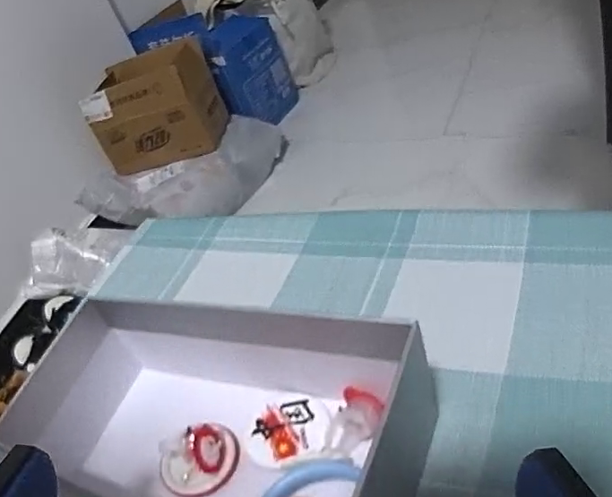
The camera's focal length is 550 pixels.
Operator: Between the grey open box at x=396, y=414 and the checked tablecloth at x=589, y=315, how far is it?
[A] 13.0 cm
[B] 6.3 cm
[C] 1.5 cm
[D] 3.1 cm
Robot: [A]
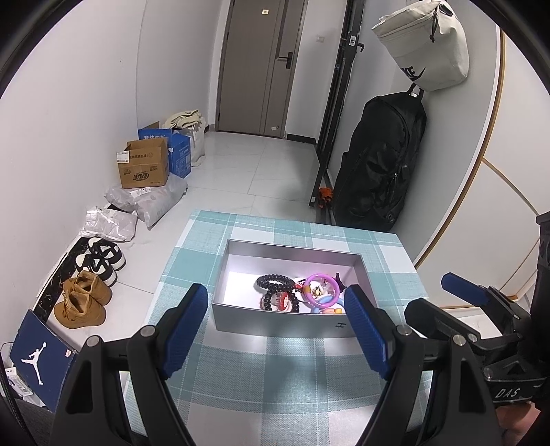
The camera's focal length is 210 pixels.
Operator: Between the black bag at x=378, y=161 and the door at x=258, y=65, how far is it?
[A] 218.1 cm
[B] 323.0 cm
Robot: [A]
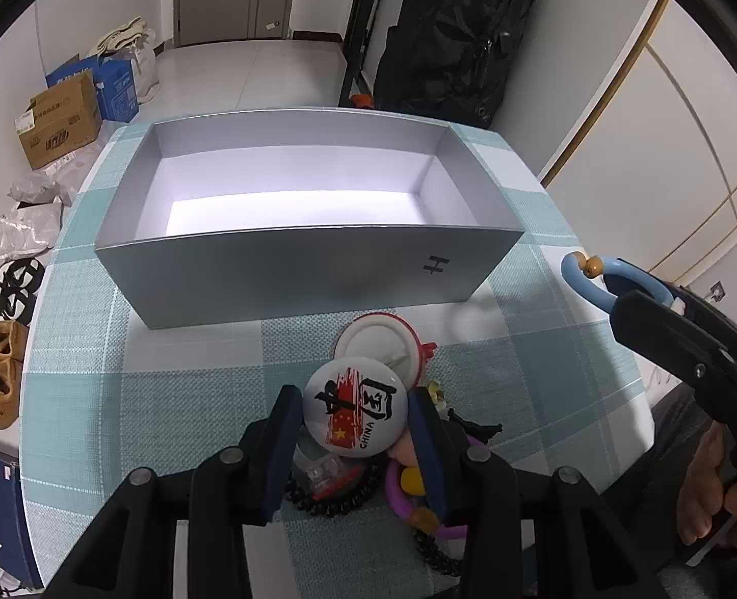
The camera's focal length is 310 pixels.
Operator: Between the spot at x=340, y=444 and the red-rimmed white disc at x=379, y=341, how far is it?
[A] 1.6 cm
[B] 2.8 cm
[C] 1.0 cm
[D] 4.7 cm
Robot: [D]
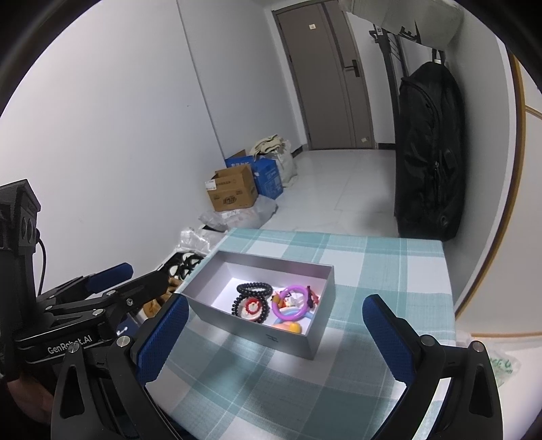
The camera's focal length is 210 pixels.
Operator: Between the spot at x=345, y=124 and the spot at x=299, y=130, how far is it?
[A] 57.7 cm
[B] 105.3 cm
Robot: [A]
